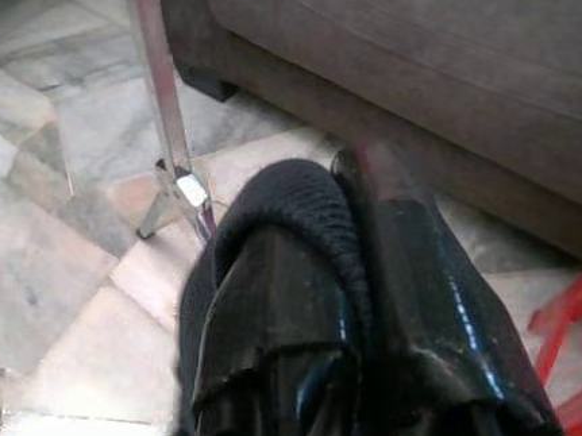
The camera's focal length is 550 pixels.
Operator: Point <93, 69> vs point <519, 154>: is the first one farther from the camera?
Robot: yes
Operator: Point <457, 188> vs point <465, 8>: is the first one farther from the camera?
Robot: yes
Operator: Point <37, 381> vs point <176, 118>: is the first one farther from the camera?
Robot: yes
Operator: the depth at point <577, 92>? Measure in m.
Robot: 0.611 m
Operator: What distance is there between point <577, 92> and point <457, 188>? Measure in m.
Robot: 0.262 m
